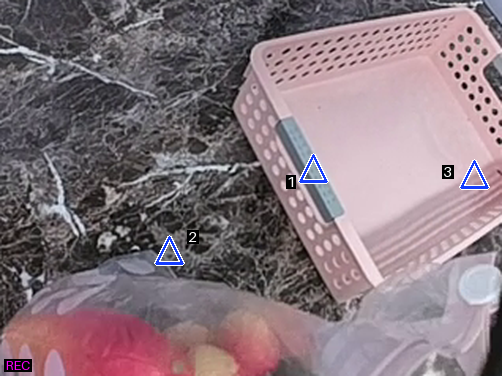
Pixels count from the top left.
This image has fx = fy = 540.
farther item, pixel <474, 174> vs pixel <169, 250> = pixel <474, 174>
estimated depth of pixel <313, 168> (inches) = 14.8
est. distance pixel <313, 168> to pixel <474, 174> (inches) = 10.0
